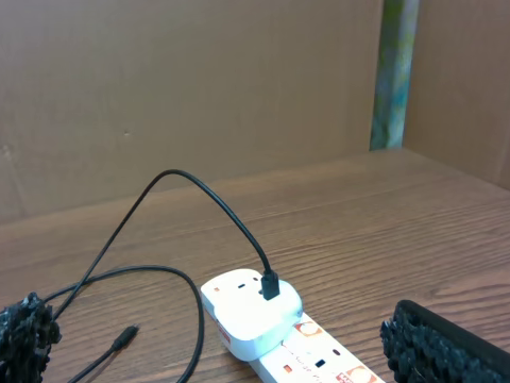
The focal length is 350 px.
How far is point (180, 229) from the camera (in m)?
0.502
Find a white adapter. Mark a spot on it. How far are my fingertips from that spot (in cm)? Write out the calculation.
Where the fingertips would meet: at (224, 316), depth ≈ 9.5 cm
White adapter: at (255, 320), depth ≈ 26.3 cm
Ahead = object depth − fingertip depth = 26.3 − 9.5 = 16.8 cm
Right of the fingertips ≈ 2.3 cm
Down from the fingertips ≈ 6.5 cm
Distance = √(ahead² + right² + down²) = √(16.8² + 2.3² + 6.5²) = 18.2 cm
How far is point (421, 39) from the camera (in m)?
0.627
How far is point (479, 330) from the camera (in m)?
0.295
